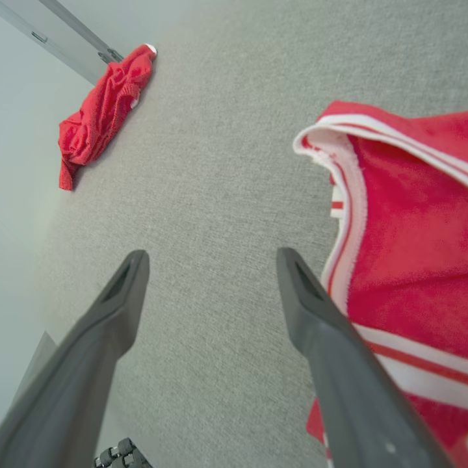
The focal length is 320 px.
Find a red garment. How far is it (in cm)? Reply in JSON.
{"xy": [88, 129], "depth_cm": 40.9}
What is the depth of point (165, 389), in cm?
24.1
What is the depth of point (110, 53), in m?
1.126
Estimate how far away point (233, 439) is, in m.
0.191
